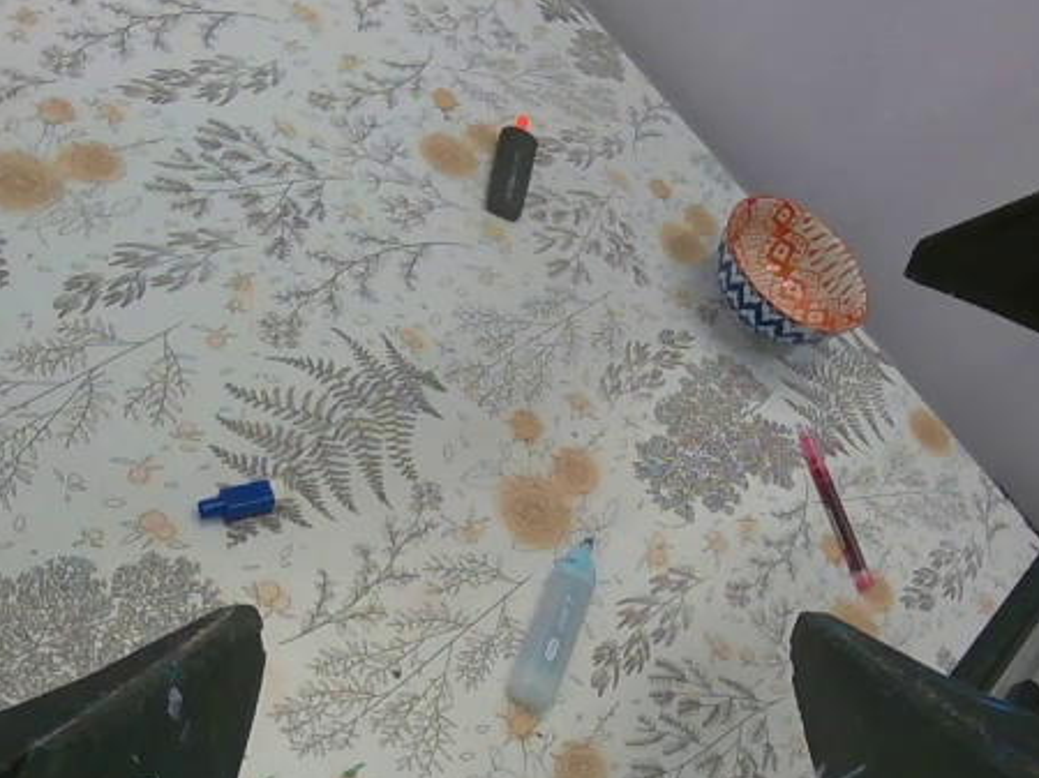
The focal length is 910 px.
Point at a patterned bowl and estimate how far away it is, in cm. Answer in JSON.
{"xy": [790, 275], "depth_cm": 66.5}
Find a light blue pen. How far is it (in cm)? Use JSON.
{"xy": [555, 629], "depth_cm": 45.2}
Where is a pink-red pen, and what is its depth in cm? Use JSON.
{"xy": [811, 444], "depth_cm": 62.3}
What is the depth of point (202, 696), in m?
0.124
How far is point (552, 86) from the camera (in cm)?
68.8
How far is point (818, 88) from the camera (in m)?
0.705
